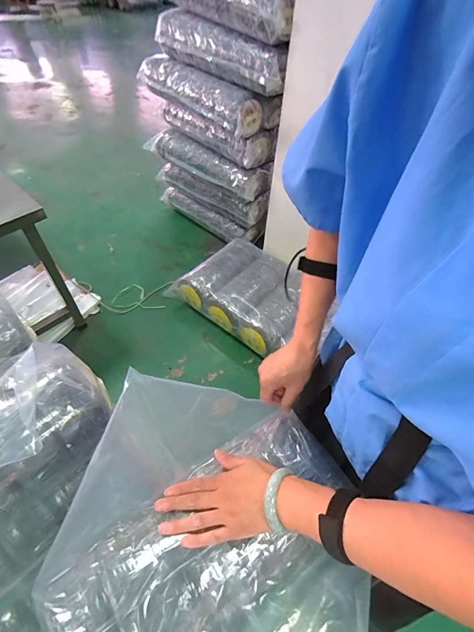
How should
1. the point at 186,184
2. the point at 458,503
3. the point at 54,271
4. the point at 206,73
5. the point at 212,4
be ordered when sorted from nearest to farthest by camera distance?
the point at 458,503
the point at 212,4
the point at 206,73
the point at 54,271
the point at 186,184

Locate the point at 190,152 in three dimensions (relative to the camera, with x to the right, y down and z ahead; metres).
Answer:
(-0.254, -0.903, 1.795)

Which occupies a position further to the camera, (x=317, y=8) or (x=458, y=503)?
(x=317, y=8)

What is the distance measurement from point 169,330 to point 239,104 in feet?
3.46

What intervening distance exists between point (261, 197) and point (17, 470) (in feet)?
5.36

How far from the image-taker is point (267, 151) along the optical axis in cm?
163.3

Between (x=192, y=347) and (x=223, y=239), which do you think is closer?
(x=192, y=347)

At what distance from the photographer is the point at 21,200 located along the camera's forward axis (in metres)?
1.21

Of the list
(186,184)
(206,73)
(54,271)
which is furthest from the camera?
(186,184)

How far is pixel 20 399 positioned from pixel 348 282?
51.0 centimetres

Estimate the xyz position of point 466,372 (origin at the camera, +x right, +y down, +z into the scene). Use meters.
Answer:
(0.130, 0.032, 0.184)

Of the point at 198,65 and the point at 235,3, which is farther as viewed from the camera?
the point at 198,65

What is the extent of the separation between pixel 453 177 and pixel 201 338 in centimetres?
147.2

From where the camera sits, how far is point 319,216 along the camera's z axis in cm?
36.8

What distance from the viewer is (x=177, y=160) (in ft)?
6.14

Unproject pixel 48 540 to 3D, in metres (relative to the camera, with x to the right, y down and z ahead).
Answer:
(-0.353, 0.421, 0.609)

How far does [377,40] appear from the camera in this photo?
0.700 ft

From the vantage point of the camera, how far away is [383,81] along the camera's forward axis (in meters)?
0.23

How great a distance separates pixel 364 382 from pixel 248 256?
144.1cm

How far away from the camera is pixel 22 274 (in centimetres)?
170.6

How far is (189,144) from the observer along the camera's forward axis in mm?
1792

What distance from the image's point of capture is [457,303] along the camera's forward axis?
176mm

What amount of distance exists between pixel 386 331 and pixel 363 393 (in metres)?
0.15
